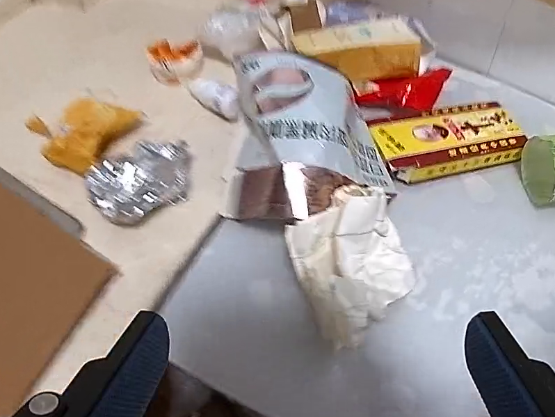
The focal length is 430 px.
If this photo were rotated 180 degrees, would the flat yellow-and-red box @ (446, 143) end up left of centre?
Yes.
If you faced the camera, which of your ears, left or right, would be farther from the red wrapper @ (405, 91)?
Right.
